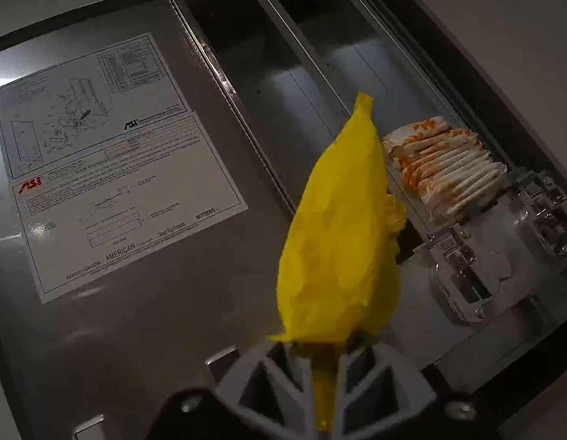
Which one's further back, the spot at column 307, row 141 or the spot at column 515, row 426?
The spot at column 307, row 141 is the farther one.
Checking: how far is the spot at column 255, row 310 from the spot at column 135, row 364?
The distance is about 11.3 cm.
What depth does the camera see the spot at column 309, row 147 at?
About 52.2 cm from the camera.
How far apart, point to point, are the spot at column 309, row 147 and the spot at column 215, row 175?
Looks like 16.8 cm.
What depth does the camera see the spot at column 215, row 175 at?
Around 40.4 cm.
